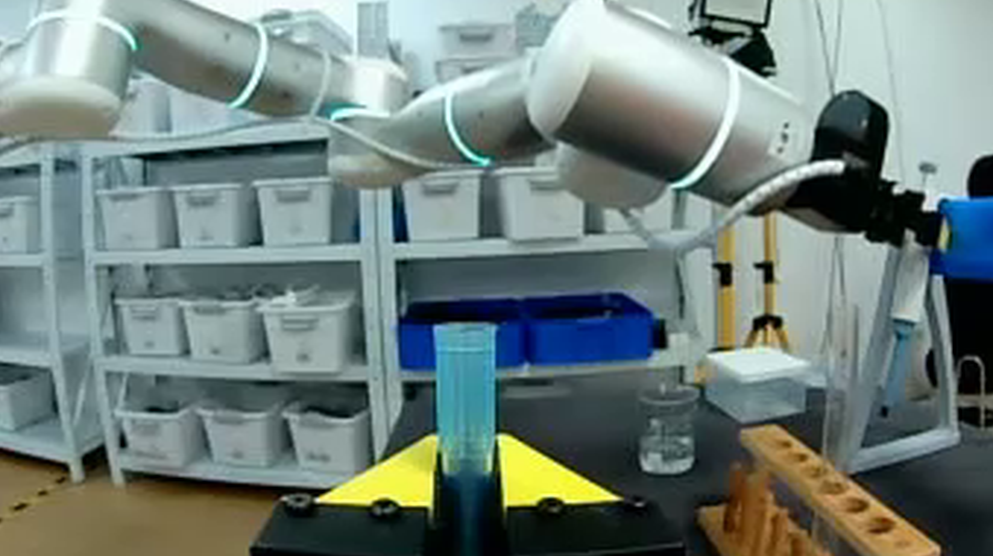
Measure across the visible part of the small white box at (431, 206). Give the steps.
Real size ~ 25.6 cm
Endpoints: (404, 209), (480, 203)
Apparent size = sqrt((480 - 404)**2 + (209 - 203)**2) = 76 px
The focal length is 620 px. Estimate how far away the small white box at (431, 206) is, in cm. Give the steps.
Distance = focal length * real size / apparent size = 620 * 25.6 / 76 = 208.8 cm
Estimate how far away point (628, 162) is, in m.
0.391
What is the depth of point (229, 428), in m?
2.084
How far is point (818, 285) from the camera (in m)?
2.496
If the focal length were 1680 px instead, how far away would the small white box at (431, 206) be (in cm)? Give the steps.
Distance = focal length * real size / apparent size = 1680 * 25.6 / 76 = 565.9 cm
